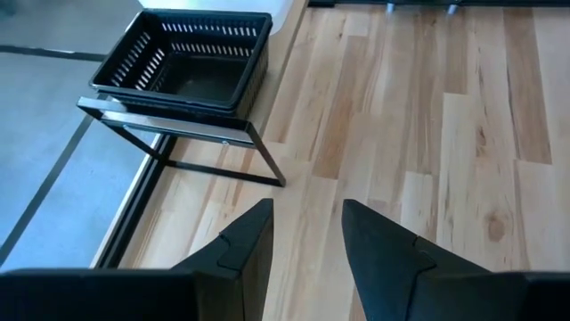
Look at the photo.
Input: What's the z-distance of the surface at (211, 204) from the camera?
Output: Roughly 42.6 cm.
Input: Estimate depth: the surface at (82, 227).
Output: Approximately 148.5 cm.
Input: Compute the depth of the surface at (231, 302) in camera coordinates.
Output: Close to 4.9 cm.
